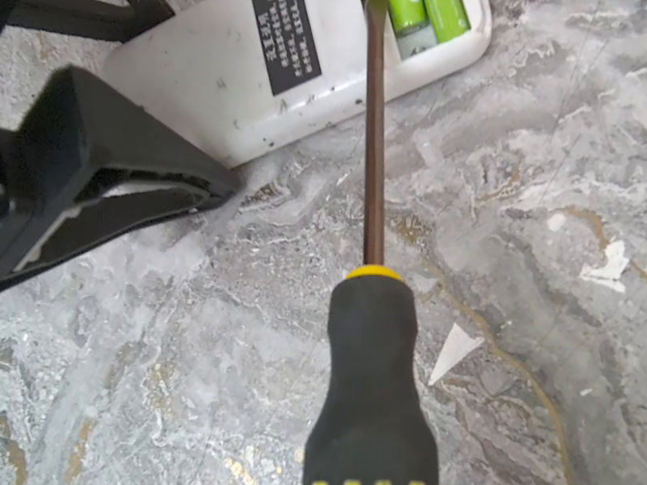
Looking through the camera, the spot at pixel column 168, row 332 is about 19.2 cm away.
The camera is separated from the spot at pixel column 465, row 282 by 15.8 cm.
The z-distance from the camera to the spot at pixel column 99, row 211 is 16.6 cm.
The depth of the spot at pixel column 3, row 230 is 12.6 cm.
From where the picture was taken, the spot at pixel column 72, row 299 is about 21.0 cm away.
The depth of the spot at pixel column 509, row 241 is 15.6 cm.
